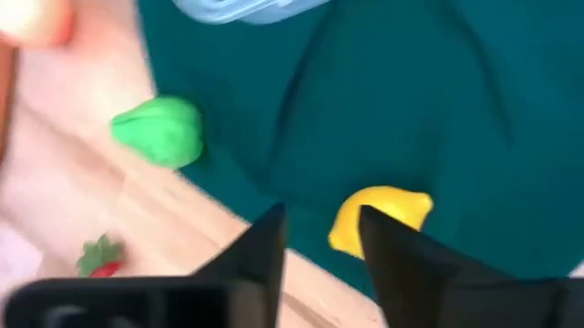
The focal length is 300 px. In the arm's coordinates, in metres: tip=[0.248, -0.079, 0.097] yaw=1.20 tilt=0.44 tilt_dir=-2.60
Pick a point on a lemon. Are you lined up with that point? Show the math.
Lemon: at (387, 200)
Where the gripper would land: (356, 180)
Offset right in the picture ≈ 0.021 m
Offset up in the picture ≈ -0.008 m
Picture right, in the arm's axes = (cos(yaw), sin(yaw)) = (cos(1.20), sin(1.20)) = (0.362, 0.932)
Picture up, in the arm's axes = (-sin(yaw), cos(yaw)) = (-0.932, 0.362)
Move = offset right * picture right + offset up * picture up = 0.021 * (0.362, 0.932) + (-0.008) * (-0.932, 0.362) = (0.015, 0.017) m
Goal = tip + move = (0.248, -0.079) + (0.015, 0.017) = (0.263, -0.062) m
Distance to move = sqrt(0.015^2 + 0.017^2) = 0.023 m
Lined up (within 0.02 m)? 0.023 >= 0.02, so no
